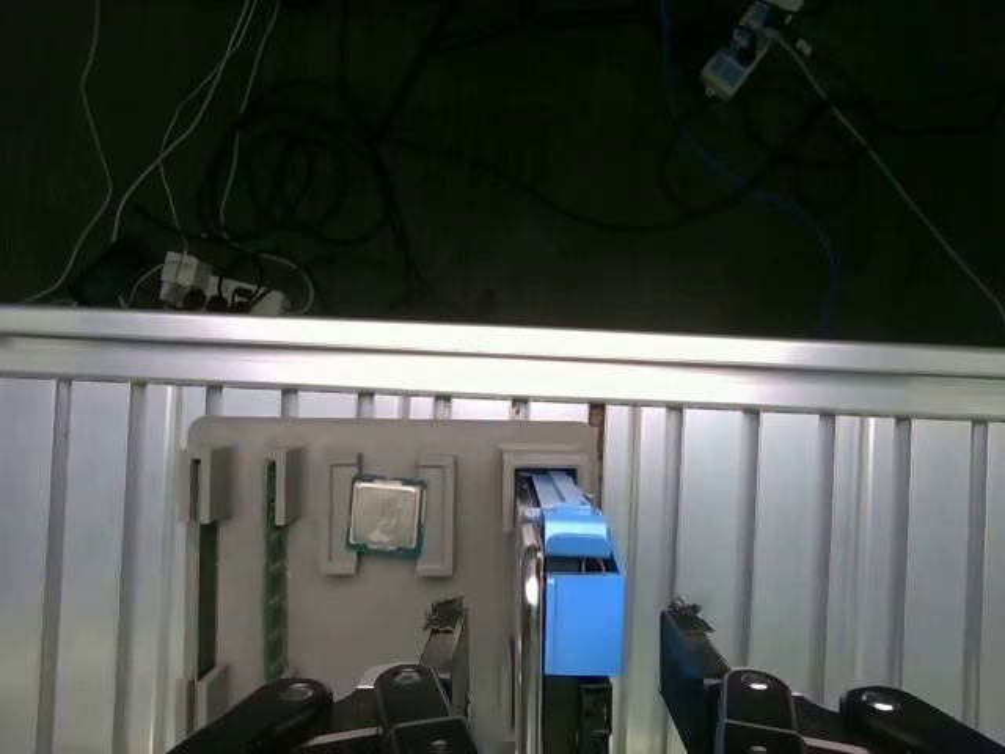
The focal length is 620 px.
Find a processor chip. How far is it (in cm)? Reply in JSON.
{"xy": [385, 514], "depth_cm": 29.9}
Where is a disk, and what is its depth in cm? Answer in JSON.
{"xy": [577, 605], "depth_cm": 16.0}
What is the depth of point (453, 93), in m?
1.143
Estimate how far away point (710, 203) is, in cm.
114.2
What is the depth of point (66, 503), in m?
0.318
